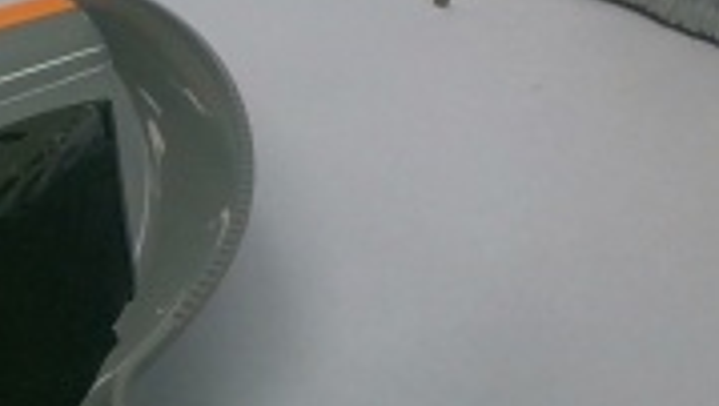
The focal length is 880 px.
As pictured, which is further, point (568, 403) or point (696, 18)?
point (696, 18)

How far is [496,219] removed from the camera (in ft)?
0.756

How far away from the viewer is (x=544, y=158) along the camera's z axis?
0.250 meters

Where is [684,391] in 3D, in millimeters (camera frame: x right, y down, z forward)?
(75, 43, 197)

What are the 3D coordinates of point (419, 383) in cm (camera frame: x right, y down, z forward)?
(1.4, 3.9, 19.2)

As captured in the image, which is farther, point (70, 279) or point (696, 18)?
point (696, 18)

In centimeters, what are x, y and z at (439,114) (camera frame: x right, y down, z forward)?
(2.4, -2.6, 25.8)

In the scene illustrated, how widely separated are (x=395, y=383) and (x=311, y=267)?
36 millimetres

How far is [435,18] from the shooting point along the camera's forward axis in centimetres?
29.6

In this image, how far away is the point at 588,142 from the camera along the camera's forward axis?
258 mm

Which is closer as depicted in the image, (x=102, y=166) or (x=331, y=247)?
(x=102, y=166)

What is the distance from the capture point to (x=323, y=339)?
0.650 ft

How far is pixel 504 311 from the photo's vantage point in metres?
0.209

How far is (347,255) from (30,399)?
0.463 ft

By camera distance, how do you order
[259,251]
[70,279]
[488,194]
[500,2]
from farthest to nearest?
[500,2], [488,194], [259,251], [70,279]

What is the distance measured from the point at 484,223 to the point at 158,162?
84 mm

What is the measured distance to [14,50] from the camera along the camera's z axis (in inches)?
9.67

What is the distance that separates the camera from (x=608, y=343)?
205 millimetres

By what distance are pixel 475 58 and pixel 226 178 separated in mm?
118

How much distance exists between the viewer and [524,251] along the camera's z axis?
8.80 inches

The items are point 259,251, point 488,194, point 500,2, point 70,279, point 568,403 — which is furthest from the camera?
point 500,2

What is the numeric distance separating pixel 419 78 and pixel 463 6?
50 mm

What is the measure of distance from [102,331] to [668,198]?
0.636 ft
